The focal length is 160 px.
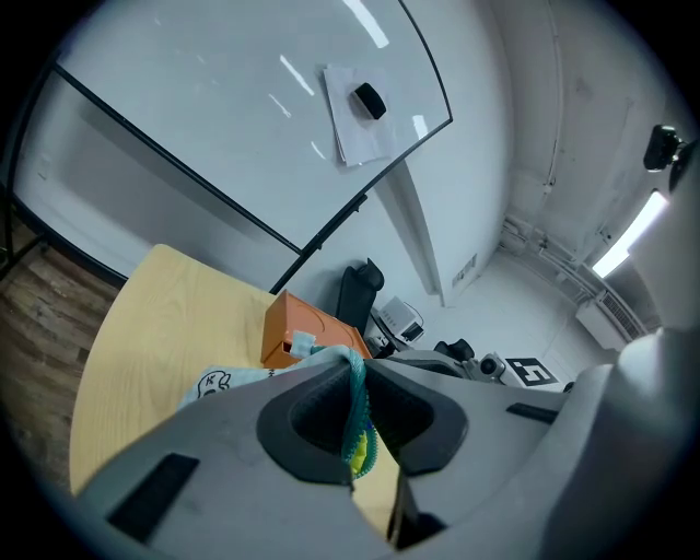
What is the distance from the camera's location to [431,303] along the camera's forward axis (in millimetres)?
2543

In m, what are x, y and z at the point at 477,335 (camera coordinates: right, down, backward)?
(2.008, 0.901, -2.219)

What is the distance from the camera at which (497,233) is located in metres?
2.040

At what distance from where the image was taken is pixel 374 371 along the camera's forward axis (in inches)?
3.58

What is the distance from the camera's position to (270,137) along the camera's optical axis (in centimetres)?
31.9

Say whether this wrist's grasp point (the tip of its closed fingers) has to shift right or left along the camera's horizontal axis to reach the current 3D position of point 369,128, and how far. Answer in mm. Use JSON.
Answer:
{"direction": "right", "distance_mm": 43}

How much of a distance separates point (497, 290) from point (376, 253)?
258.7 cm

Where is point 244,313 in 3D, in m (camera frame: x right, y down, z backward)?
(-0.219, 0.069, -0.297)

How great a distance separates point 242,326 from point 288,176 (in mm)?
404

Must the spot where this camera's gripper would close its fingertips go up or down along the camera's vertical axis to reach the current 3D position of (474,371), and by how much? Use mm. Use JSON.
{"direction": "down", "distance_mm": 50}

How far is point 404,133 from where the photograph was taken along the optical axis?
18.16 inches

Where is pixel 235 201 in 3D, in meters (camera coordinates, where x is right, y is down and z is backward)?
(-0.322, -0.215, -0.376)

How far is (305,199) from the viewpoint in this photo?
18.65 inches

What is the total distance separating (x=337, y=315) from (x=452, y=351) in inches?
55.97

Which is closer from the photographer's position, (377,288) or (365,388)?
(365,388)

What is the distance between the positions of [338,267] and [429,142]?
2.996 ft

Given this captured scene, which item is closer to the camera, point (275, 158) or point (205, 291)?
point (205, 291)

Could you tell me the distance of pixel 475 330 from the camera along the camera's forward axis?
2.268 meters

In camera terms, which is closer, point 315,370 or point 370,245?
point 315,370

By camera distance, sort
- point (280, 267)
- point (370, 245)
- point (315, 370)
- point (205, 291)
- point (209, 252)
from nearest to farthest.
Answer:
point (315, 370), point (205, 291), point (209, 252), point (280, 267), point (370, 245)

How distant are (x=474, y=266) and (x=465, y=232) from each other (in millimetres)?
1131

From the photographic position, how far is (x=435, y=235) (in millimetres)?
1196

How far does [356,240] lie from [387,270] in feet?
1.615

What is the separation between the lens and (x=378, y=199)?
93.3 cm

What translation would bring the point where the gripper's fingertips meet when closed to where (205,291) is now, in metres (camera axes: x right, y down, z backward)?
(-0.285, -0.031, -0.140)

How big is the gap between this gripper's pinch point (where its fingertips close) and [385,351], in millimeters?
1303

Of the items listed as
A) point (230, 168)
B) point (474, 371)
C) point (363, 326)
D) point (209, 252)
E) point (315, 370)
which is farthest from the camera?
point (363, 326)
